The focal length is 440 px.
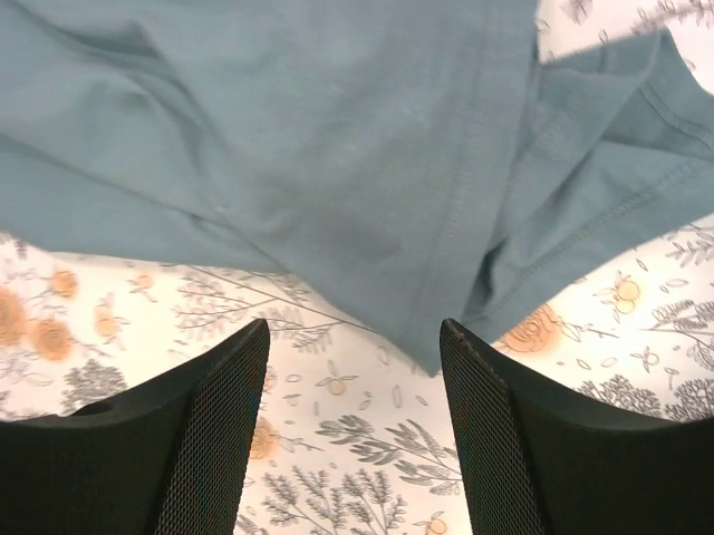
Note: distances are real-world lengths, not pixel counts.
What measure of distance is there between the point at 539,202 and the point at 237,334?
14.2 cm

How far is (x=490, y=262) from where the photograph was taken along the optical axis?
20.8 centimetres

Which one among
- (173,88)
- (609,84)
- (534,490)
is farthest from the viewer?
(173,88)

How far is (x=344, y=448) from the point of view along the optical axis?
0.831ft

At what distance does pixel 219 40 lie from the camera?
193 mm

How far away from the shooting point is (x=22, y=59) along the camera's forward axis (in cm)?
23.3

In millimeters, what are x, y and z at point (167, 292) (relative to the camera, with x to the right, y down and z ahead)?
(-113, 12, 261)

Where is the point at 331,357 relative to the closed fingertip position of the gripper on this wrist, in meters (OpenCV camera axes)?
(-0.013, 0.029, 0.098)

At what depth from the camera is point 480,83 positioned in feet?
0.628

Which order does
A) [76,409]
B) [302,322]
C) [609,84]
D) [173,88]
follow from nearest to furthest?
1. [609,84]
2. [173,88]
3. [302,322]
4. [76,409]

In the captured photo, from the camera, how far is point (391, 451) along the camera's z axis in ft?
0.814

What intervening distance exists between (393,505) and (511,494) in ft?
0.644

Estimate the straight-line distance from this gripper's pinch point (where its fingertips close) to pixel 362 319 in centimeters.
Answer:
6.4

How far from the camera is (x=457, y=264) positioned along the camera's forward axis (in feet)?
0.654

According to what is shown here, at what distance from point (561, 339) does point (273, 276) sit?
15.7 centimetres

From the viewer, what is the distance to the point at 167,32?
195 millimetres

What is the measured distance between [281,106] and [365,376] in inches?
5.76

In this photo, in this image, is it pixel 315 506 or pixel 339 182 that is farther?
pixel 315 506

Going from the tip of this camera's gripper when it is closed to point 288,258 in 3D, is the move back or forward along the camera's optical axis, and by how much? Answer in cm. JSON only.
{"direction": "forward", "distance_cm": 6.3}

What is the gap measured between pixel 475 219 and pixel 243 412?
130 millimetres

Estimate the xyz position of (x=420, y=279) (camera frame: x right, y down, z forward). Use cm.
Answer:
(2.9, 0.3, 20.3)

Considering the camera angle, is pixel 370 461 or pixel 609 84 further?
pixel 370 461

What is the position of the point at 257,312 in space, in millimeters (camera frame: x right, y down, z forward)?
(-58, 23, 253)

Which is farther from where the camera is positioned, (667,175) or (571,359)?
(571,359)

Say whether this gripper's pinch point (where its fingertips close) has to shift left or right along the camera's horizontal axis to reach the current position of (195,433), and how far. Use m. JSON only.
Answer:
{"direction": "left", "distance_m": 0.029}

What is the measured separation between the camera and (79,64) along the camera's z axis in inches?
8.58

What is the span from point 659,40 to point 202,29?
0.207m
